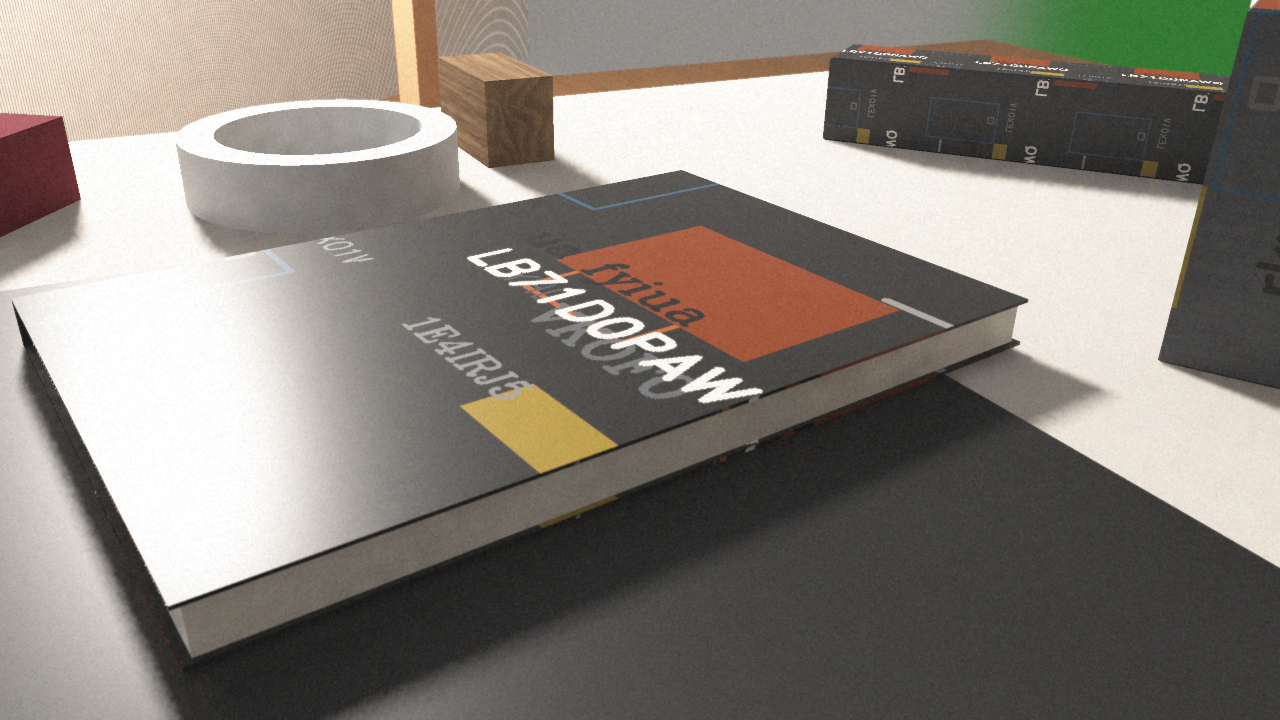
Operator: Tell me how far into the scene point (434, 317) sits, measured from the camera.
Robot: Estimated at 26.4 cm.
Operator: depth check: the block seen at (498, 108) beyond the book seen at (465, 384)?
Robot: yes
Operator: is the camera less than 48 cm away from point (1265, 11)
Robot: yes
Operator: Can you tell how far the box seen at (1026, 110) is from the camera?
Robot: It's roughly 45.2 cm from the lens.
